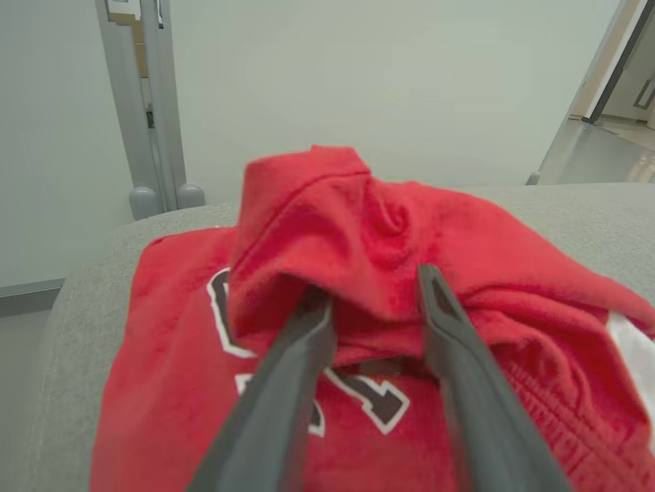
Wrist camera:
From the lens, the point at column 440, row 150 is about 0.721 meters away.
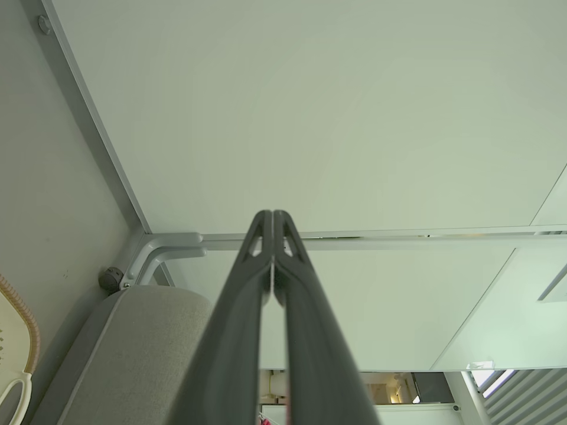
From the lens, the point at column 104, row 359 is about 0.516 meters away.
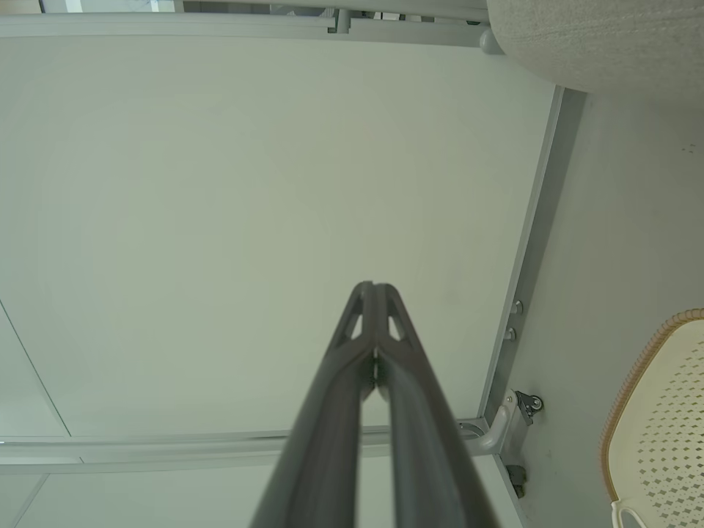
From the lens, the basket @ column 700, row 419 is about 0.391 meters away.
